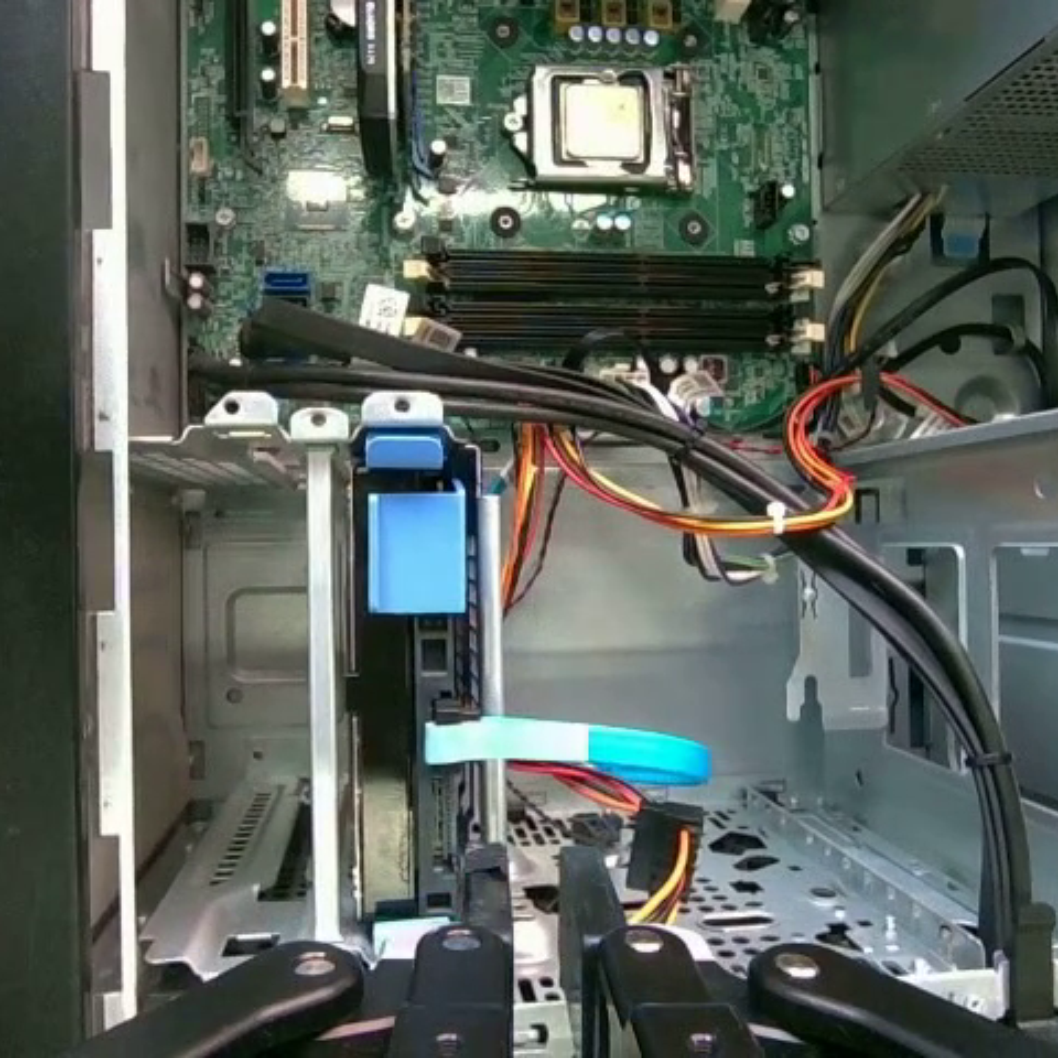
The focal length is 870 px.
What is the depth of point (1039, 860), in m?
0.232
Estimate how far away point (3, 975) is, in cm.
16.3
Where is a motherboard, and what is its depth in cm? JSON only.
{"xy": [530, 181], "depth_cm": 33.5}
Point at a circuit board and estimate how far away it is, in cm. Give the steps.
Pixel: (278, 192)
Endpoints: (186, 178), (810, 178)
Apparent size = 810 − 186 = 624 px
Physical size ≈ 24.4 cm
Distance = focal length × physical size ÷ apparent size = 870 × 24.4 ÷ 624 = 34.0 cm
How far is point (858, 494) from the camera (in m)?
0.321
